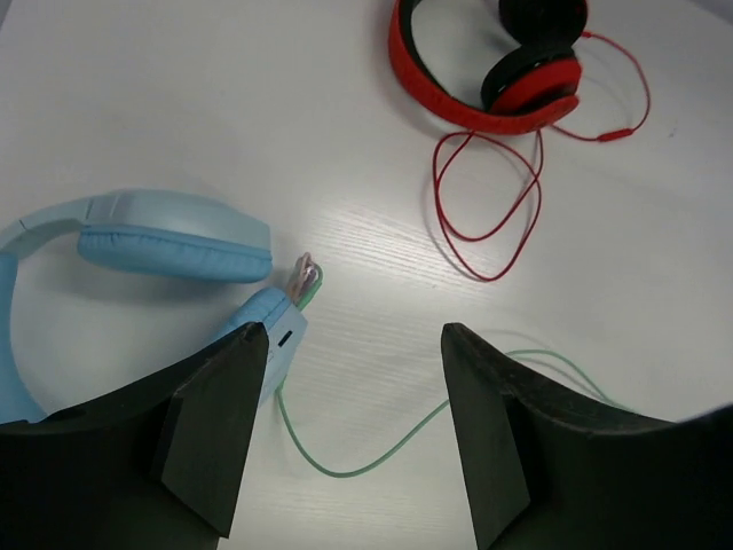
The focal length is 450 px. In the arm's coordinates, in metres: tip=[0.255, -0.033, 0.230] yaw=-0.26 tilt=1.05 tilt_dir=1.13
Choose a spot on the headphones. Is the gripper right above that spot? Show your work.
Headphones: at (168, 234)
Where the gripper would land: (290, 336)
Gap right in the picture ≈ -0.074 m
Gap up in the picture ≈ 0.059 m
Picture right, in the arm's axes = (cos(yaw), sin(yaw)) = (cos(-0.26), sin(-0.26)) = (0.966, -0.257)
Picture up, in the arm's axes = (-sin(yaw), cos(yaw)) = (0.257, 0.966)
Move = gap right × picture right + gap up × picture up = -0.074 × (0.966, -0.257) + 0.059 × (0.257, 0.966) = (-0.056, 0.076) m
New position = tip + move = (0.255, -0.033) + (-0.056, 0.076) = (0.199, 0.043) m
Length of the move = √((-0.056)² + 0.076²) = 0.094 m
Lined up (within 0.02 m)? 0.094 ≥ 0.02, so no
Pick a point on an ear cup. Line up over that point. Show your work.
Ear cup: at (541, 73)
Where the gripper would land: (290, 336)
Gap right in the picture ≈ 0.204 m
Gap up in the picture ≈ 0.218 m
Picture right, in the arm's axes = (cos(yaw), sin(yaw)) = (cos(-0.26), sin(-0.26)) = (0.966, -0.257)
Picture up, in the arm's axes = (-sin(yaw), cos(yaw)) = (0.257, 0.966)
Move = gap right × picture right + gap up × picture up = 0.204 × (0.966, -0.257) + 0.218 × (0.257, 0.966) = (0.253, 0.158) m
New position = tip + move = (0.255, -0.033) + (0.253, 0.158) = (0.508, 0.125) m
Length of the move = √(0.253² + 0.158²) = 0.298 m
Lined up to begin with (within 0.02 m)? 0.298 ≥ 0.02, so no
